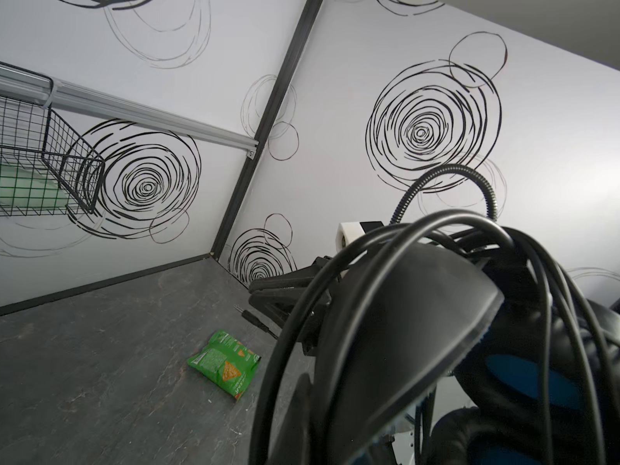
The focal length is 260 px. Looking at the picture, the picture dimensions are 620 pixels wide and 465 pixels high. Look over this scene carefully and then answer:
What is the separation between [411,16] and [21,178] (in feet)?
2.722

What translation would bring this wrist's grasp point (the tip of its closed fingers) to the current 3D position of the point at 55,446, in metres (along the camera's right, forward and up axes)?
(-0.389, 0.312, -0.252)

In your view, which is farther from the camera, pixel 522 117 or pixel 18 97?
pixel 522 117

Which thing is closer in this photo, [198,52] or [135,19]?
[135,19]

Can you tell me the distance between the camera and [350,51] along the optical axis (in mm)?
736

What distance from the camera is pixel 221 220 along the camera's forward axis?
0.968 metres

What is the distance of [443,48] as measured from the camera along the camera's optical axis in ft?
2.084

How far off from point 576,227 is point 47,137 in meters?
1.067

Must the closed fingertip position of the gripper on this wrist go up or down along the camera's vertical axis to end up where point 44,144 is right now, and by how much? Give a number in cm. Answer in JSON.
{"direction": "up", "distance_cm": 18.7}

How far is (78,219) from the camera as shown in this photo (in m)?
0.590

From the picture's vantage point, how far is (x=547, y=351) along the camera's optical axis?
5.17 inches

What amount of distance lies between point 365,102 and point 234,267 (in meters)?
0.712

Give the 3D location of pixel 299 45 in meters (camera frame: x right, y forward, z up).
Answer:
(-0.029, 0.786, 0.522)

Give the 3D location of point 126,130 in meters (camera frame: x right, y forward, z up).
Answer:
(-0.387, 0.570, 0.202)

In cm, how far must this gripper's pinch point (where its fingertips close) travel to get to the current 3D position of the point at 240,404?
59.4

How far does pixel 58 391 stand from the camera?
1.512 feet

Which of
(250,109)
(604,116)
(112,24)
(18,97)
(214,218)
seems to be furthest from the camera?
(214,218)

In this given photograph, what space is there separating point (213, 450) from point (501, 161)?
84.8 centimetres

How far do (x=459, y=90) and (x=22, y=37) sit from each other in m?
0.818

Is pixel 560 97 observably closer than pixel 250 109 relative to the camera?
Yes

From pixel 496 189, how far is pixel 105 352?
936 millimetres

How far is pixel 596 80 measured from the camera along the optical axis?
52.0 centimetres

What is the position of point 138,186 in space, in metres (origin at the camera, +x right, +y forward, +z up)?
(-0.420, 0.659, 0.105)

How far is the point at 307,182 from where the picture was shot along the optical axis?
0.841 meters

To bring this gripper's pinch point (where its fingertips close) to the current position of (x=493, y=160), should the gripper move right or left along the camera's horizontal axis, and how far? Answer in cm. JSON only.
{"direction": "right", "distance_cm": 44.3}

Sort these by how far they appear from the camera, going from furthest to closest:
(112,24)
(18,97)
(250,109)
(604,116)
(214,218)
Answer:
(214,218) > (250,109) > (604,116) > (112,24) > (18,97)

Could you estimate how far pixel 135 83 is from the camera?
1.734ft
